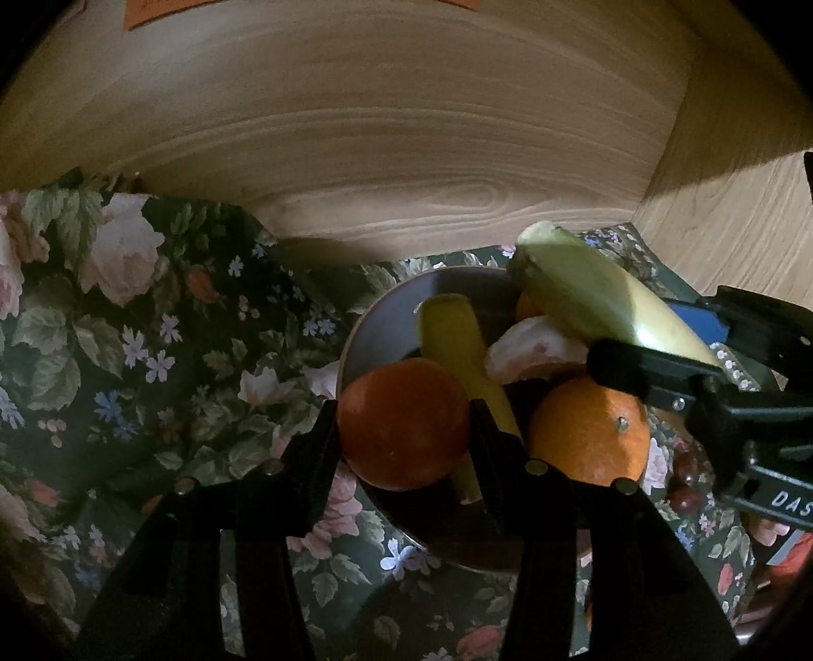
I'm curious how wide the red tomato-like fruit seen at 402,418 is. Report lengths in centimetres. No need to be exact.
Around 4cm

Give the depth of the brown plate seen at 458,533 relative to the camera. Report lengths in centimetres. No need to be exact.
Around 12cm

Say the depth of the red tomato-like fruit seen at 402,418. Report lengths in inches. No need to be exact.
Around 4in

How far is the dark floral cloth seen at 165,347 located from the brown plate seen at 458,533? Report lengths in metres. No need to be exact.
Around 0.16m

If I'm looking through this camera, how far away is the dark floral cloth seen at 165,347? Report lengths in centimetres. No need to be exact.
Around 11cm

